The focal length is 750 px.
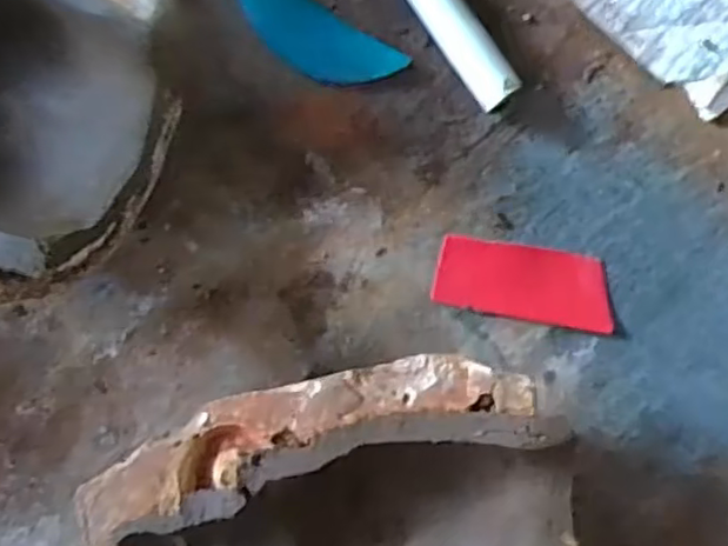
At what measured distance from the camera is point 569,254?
0.46 meters

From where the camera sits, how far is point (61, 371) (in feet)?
1.47

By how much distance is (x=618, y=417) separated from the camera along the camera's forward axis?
0.46 metres

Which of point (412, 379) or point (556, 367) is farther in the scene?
point (556, 367)

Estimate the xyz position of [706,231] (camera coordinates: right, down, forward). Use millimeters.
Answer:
(213, -27, 462)

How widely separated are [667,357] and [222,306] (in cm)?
27.1

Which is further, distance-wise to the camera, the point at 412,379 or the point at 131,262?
the point at 131,262

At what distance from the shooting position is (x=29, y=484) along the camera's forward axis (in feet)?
1.46

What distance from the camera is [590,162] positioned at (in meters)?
0.46

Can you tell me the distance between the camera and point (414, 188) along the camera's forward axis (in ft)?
1.50

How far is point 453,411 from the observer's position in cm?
37.5

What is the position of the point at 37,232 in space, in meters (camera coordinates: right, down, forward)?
(-0.158, -0.021, 0.368)

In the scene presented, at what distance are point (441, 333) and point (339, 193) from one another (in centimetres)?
10.4

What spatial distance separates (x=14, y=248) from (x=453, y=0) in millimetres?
277

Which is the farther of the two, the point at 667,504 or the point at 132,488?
the point at 667,504

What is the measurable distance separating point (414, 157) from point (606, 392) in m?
0.18

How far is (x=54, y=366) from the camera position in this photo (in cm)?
44.7

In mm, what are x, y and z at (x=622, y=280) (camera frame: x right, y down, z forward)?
(159, 4, 460)

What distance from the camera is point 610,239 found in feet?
1.51

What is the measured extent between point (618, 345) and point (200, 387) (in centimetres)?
25.3

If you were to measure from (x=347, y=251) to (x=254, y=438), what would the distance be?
125mm
